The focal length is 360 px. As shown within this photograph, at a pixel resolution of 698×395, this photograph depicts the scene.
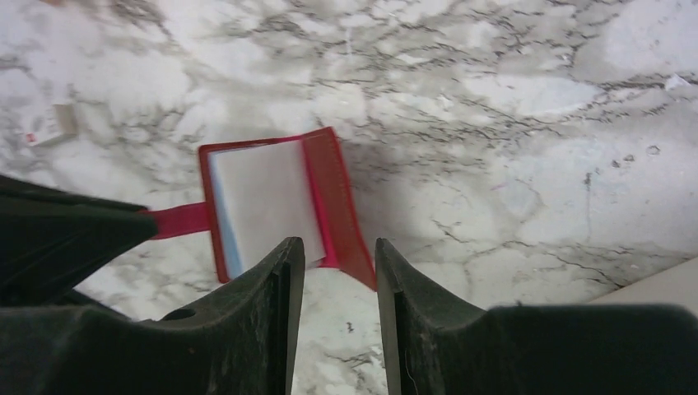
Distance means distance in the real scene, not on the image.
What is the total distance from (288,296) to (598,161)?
20.0cm

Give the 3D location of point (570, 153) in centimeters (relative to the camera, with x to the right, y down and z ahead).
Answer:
(13.3, -2.8, 21.5)

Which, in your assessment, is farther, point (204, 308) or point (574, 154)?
point (574, 154)

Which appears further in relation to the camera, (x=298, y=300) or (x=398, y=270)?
(x=298, y=300)

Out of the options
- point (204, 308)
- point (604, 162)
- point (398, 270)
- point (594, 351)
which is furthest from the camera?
point (604, 162)

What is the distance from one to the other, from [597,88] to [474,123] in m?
0.070

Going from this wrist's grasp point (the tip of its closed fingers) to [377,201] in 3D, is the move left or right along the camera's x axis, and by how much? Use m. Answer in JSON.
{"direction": "right", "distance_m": 0.024}

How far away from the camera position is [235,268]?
0.233 meters

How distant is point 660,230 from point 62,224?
0.327m

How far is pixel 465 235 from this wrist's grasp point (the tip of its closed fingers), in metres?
0.125

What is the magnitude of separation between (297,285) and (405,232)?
0.137 m

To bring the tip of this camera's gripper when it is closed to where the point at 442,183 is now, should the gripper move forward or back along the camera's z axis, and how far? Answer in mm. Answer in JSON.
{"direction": "forward", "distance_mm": 94}

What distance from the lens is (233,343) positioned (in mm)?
64

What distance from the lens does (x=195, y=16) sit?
292 millimetres

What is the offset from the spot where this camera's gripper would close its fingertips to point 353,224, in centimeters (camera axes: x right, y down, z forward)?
(0.7, -0.3, 8.1)

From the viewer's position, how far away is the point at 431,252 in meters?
0.252

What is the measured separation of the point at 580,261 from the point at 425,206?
3.98 inches

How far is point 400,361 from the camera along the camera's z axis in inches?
2.93

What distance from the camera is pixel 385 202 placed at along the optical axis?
10.17 inches

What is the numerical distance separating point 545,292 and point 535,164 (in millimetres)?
84

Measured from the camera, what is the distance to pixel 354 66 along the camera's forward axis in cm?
25.2

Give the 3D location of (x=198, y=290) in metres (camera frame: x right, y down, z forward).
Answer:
(-0.143, 0.084, 0.333)

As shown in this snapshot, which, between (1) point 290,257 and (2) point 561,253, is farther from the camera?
(2) point 561,253

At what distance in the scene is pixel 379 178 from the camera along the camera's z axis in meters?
0.258

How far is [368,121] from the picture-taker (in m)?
0.255

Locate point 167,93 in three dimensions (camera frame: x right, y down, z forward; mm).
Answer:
(-162, -94, 312)

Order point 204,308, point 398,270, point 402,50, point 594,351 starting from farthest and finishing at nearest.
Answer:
point 402,50 → point 398,270 → point 204,308 → point 594,351
